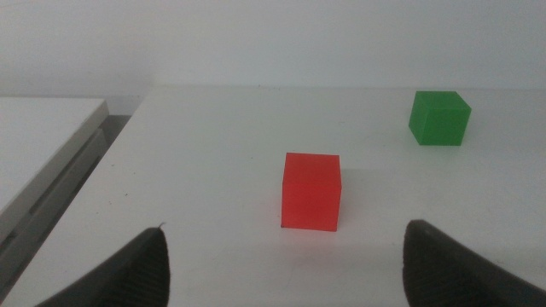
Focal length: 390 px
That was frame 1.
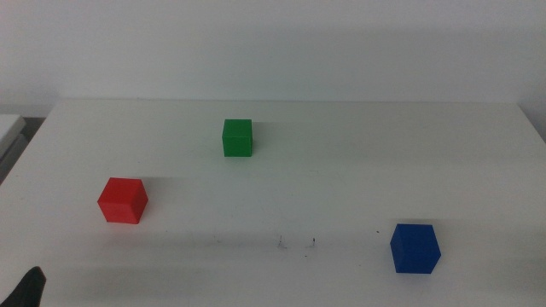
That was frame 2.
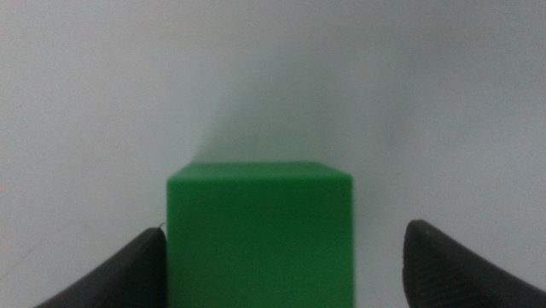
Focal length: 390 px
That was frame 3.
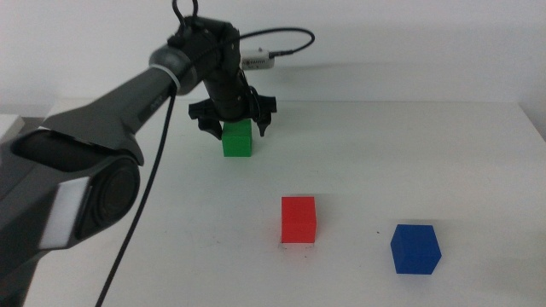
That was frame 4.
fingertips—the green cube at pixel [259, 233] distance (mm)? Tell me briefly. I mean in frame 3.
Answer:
The gap is 15 millimeters.
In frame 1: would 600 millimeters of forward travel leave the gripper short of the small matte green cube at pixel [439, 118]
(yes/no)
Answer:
no
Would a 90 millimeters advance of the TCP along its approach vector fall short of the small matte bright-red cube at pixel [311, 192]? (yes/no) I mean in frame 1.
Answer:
yes
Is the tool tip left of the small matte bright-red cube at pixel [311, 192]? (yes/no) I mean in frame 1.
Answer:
yes
